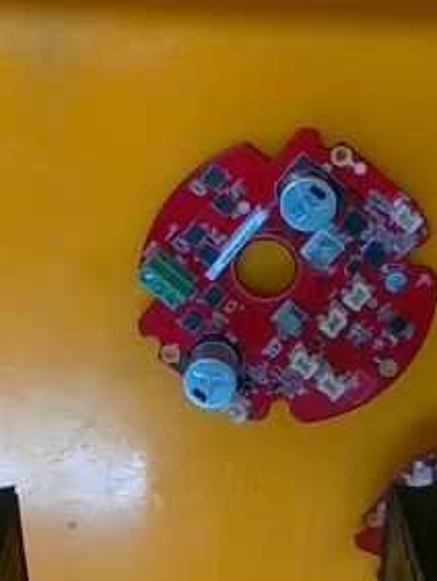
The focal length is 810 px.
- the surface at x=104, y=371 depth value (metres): 0.281
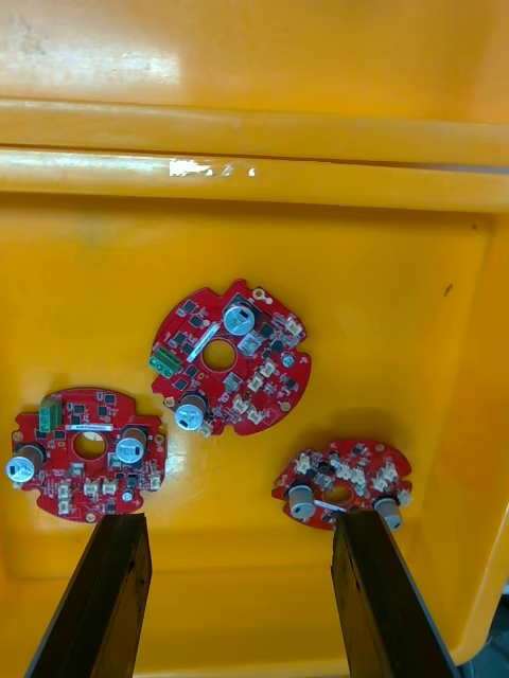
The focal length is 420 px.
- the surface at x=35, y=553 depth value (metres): 0.294
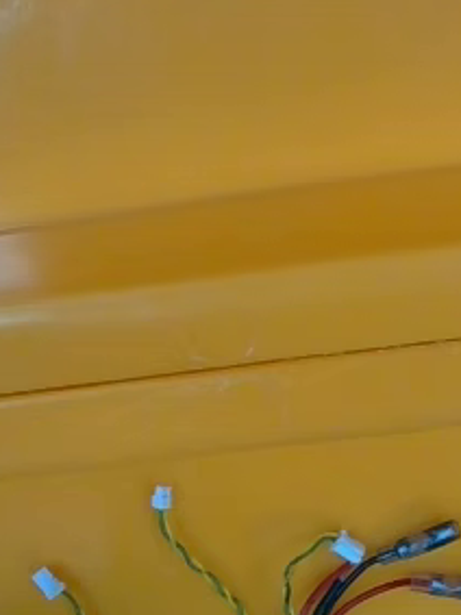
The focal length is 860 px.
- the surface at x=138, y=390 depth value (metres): 0.146
